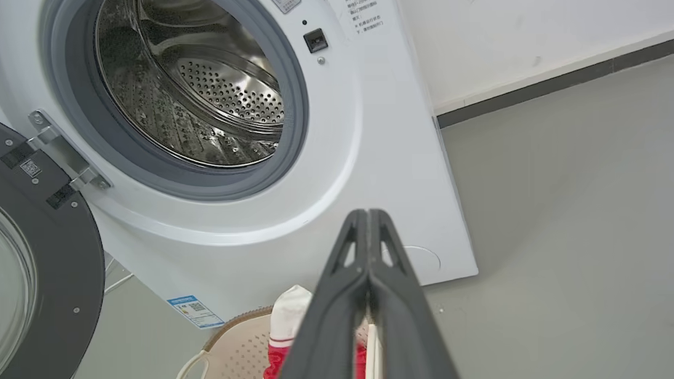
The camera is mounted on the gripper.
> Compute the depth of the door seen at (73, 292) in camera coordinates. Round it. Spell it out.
twenty-one inches
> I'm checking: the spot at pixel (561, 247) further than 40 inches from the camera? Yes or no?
no
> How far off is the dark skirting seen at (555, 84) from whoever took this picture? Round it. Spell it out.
thirty-eight inches
